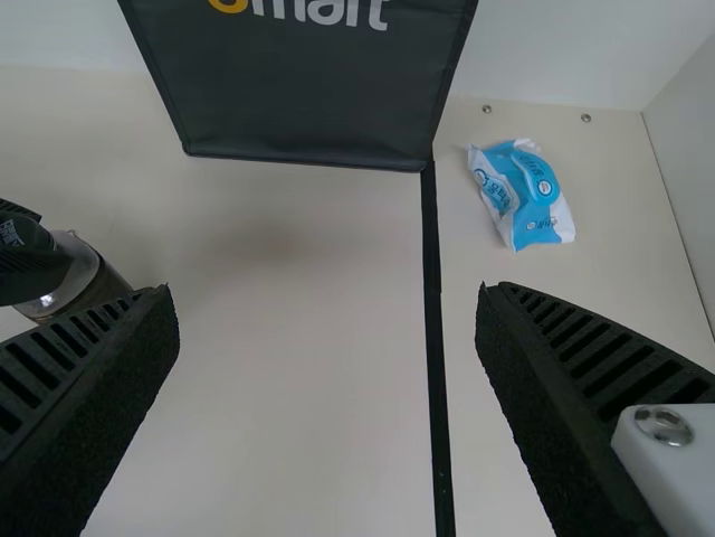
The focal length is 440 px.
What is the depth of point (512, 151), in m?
0.494
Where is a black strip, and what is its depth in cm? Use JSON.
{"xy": [430, 226], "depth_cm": 50.6}
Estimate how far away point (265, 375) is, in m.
0.420
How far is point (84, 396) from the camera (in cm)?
7.4
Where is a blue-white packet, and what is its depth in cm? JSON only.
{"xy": [522, 196], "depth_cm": 46.4}
